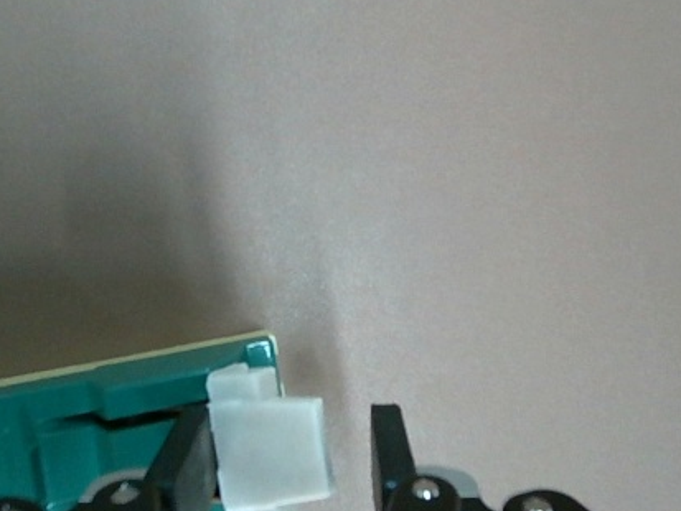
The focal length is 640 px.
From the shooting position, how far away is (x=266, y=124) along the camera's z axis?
213 millimetres

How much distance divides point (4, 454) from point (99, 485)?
26mm

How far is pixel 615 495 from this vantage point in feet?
0.778

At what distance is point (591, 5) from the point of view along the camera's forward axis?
0.238 m

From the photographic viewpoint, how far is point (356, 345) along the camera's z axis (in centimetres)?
21.8

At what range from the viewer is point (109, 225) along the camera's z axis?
0.664ft

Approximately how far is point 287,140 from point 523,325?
0.106 metres

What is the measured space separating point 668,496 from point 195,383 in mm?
186

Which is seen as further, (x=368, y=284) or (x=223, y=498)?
(x=368, y=284)

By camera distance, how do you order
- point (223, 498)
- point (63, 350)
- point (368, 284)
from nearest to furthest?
point (223, 498), point (63, 350), point (368, 284)

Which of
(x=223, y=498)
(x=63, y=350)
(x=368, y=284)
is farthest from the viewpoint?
(x=368, y=284)

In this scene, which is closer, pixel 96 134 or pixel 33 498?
pixel 33 498

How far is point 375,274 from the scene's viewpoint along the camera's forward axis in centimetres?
22.0

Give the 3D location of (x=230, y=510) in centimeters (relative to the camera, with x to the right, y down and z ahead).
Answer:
(-2.6, 5.9, 15.0)

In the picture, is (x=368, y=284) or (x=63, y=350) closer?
(x=63, y=350)

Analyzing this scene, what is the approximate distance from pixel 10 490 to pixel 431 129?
16.9 cm

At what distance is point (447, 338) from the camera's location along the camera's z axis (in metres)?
0.225

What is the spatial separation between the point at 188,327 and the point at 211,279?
1.7 cm

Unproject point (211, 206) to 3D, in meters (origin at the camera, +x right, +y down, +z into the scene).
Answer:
(-0.042, -0.016, 0.209)

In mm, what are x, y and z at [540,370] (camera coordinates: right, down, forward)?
(71, 41, 232)

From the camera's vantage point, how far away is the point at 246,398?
15.3 cm

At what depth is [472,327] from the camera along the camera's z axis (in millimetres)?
227

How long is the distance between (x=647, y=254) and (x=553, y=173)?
1.90 inches
